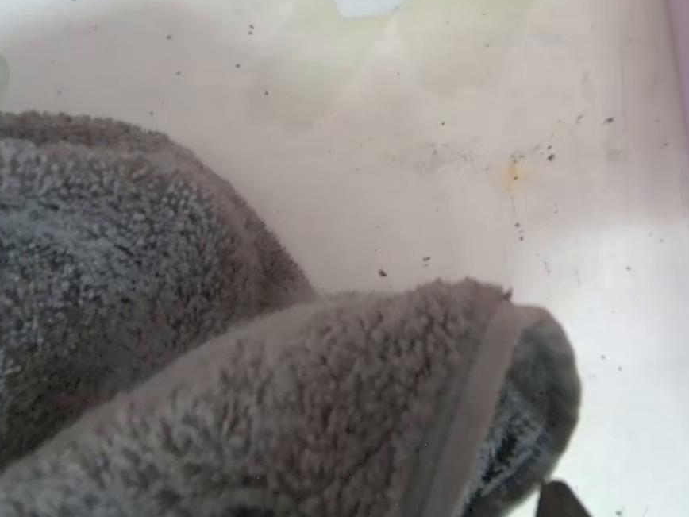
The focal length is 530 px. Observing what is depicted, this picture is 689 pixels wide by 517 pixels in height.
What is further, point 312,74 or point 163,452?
point 312,74

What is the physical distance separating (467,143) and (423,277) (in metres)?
0.050

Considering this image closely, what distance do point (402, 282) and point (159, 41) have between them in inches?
4.97

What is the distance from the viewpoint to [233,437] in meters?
0.086

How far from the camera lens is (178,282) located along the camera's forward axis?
0.525ft

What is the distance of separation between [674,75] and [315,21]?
142 mm

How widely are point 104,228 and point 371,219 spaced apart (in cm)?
8.6

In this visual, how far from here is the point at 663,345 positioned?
18.4cm

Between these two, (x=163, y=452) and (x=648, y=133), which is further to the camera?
(x=648, y=133)

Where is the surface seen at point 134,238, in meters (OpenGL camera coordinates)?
(-0.056, 0.006, -0.155)

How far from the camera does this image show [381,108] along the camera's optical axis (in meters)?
0.199

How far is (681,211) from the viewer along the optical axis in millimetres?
186

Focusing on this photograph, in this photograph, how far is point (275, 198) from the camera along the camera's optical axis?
0.658 feet

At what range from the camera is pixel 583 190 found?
0.190 metres

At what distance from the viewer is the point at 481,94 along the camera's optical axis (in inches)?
7.69

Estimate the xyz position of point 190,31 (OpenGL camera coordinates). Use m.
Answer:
(-0.058, 0.082, -0.207)

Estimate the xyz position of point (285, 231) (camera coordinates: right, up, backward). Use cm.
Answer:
(-2.0, 1.0, -19.9)

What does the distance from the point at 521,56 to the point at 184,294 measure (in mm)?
144

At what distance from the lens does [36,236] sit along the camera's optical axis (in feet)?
0.495

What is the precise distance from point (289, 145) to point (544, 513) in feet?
0.487

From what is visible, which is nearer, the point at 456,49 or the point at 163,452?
the point at 163,452
